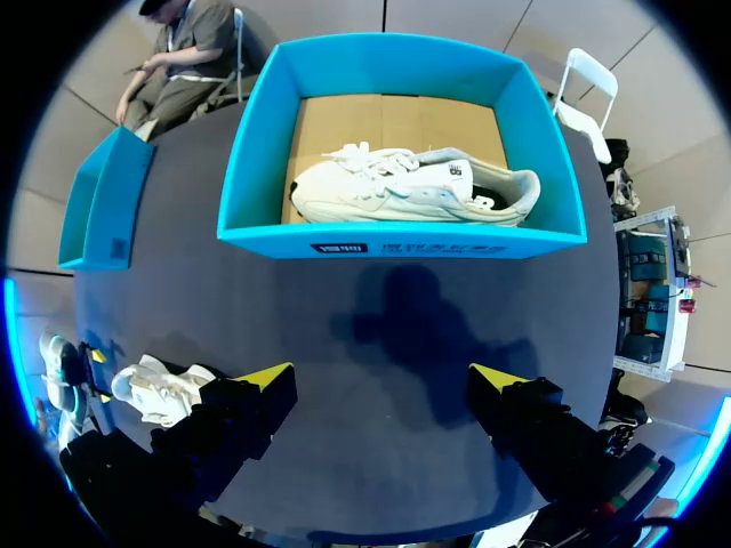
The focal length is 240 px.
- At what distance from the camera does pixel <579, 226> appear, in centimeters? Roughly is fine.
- It's about 20 centimeters away.
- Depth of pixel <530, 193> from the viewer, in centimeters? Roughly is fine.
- Approximately 21 centimeters.
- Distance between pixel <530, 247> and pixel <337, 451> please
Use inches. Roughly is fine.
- About 15 inches.
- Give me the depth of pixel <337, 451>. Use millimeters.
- Around 305 millimeters.
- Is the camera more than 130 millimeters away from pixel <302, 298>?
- Yes.
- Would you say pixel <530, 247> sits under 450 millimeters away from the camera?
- Yes.
